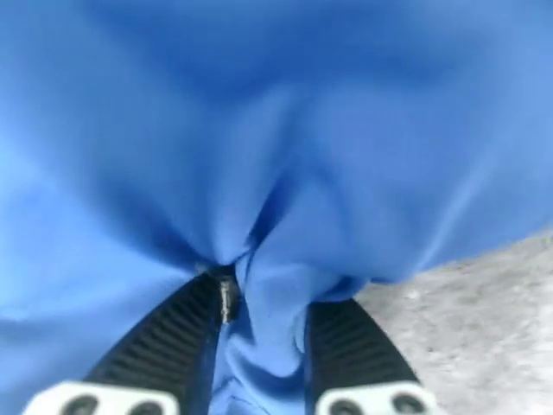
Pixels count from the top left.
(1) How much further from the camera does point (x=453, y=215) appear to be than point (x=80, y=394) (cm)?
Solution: Compared with point (x=80, y=394), point (x=453, y=215) is farther from the lens by 3.8 cm.
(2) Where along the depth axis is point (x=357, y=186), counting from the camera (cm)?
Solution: Point (x=357, y=186) lies at roughly 10.4 cm from the camera.
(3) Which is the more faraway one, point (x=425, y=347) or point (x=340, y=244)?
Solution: Looking at point (x=425, y=347) and point (x=340, y=244), the one further back is point (x=425, y=347).
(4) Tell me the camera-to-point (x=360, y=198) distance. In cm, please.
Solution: Point (x=360, y=198) has a depth from the camera of 10.5 cm.
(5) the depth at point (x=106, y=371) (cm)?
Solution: In camera coordinates, point (x=106, y=371) has a depth of 8.1 cm.
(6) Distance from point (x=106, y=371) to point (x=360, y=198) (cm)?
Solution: A string stretched from point (x=360, y=198) to point (x=106, y=371) would measure 7.2 cm.
